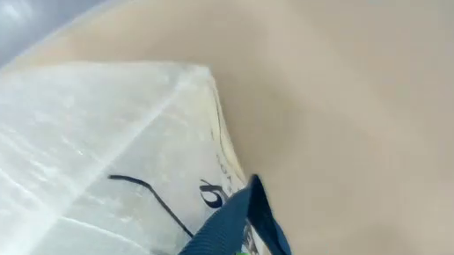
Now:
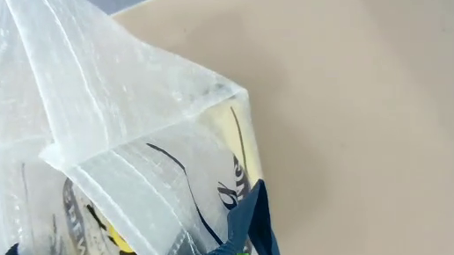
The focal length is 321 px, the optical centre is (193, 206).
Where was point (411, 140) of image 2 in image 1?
[335, 116]
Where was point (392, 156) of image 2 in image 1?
[317, 134]
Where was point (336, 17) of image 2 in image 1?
[247, 7]
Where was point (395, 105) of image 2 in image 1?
[315, 84]
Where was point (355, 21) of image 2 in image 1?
[266, 8]
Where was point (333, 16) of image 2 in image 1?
[243, 7]
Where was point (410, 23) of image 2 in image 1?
[327, 0]
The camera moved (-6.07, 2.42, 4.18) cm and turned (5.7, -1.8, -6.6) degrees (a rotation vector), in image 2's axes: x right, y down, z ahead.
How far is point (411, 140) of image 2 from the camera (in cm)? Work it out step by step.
Same point in image 1: (335, 116)
Lens distortion: too large to triangulate
Estimated depth ~ 30.0 cm
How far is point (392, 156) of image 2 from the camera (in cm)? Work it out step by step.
Same point in image 1: (317, 134)
Lens distortion: too large to triangulate
Estimated depth ~ 31.1 cm
